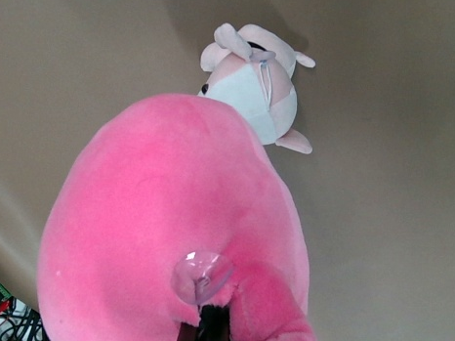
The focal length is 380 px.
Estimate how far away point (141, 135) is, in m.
0.151
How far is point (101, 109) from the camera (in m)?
0.517
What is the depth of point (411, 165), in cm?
62.6
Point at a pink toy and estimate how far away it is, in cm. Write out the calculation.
Position in the image: (175, 181)
Edges: (41, 243), (301, 232)
Size in the image = sqrt((301 - 41)**2 + (243 - 232)**2) = 260 px
Real size ~ 10.5 cm
Depth = focal length * real size / size in the image = 380 * 10.5 / 260 = 15.3 cm
